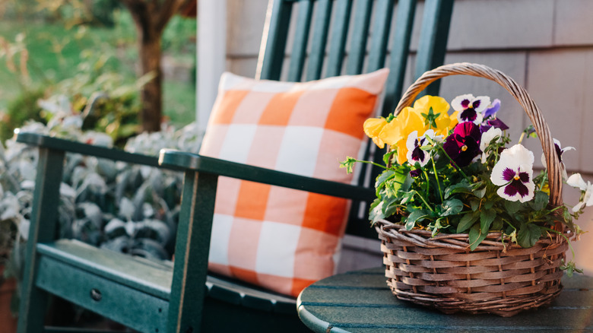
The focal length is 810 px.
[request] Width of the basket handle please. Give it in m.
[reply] 0.23 m
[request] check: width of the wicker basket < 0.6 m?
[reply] yes
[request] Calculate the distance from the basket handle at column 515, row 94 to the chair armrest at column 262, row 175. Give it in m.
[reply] 0.44 m
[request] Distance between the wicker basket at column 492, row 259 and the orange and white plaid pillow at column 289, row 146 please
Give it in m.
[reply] 0.59 m
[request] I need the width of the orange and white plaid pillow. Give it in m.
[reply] 0.42 m
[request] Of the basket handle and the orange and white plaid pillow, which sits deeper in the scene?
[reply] the orange and white plaid pillow
